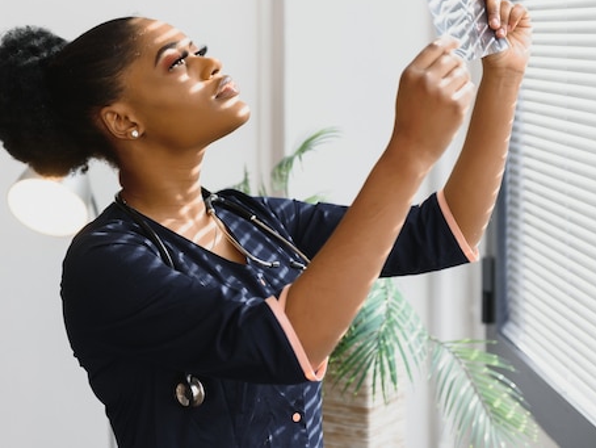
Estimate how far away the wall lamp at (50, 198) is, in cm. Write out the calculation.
Edges: (7, 202), (92, 202)
Physical span ≈ 15.3 cm
Span in pixels = 92 − 7 = 85 px
Focal length ≈ 1050 px
Depth = focal length × physical span ÷ span in pixels = 1050 × 15.3 ÷ 85 = 189.0 cm
